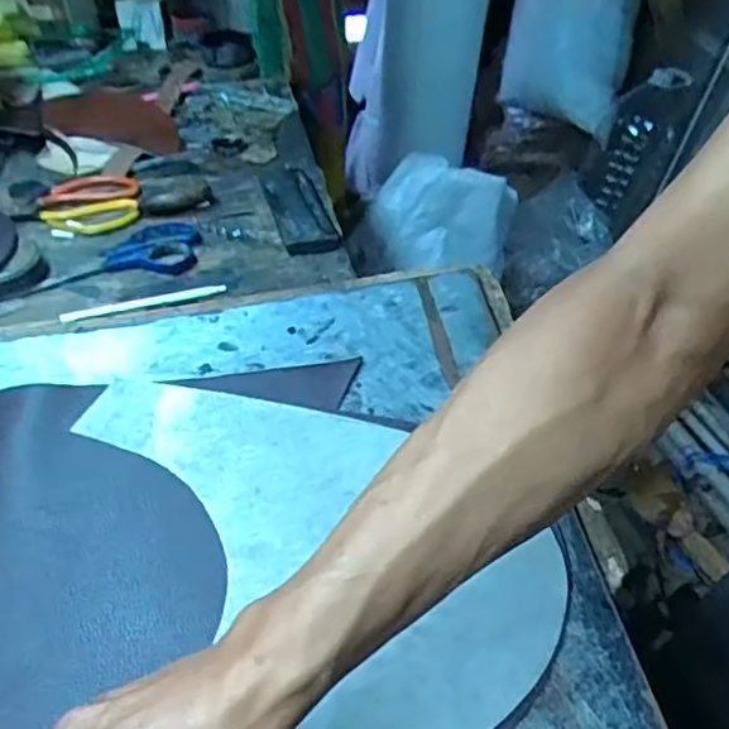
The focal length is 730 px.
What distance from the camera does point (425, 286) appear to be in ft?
2.01

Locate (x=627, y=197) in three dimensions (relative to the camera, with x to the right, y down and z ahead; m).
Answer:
(0.641, -0.406, 1.763)

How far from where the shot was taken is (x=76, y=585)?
17.22 inches

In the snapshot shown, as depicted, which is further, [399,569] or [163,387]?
[163,387]

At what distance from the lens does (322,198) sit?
0.80m

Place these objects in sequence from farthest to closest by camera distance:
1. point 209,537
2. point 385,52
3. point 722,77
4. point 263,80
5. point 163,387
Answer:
point 385,52 > point 722,77 > point 263,80 > point 163,387 > point 209,537

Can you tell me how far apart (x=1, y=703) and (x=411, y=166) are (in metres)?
1.07

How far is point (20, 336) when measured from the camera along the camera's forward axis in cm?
60.2

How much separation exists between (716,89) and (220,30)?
1.06m

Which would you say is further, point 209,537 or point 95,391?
point 95,391

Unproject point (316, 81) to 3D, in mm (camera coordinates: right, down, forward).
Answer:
(-75, -446, 1168)

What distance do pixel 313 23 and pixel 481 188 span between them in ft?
1.23

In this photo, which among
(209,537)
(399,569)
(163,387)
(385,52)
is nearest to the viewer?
(399,569)

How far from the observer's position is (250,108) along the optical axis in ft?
3.26

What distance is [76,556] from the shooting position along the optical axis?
0.45 metres

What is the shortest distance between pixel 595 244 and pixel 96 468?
1.48 m

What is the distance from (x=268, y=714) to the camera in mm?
277

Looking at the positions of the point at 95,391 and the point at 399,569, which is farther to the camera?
the point at 95,391

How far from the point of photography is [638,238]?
0.31m

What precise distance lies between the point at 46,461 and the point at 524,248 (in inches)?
55.97

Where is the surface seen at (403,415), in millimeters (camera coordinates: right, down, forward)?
(29, 37, 527)

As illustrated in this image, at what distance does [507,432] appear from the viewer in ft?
1.00

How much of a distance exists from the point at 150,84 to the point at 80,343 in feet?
1.97
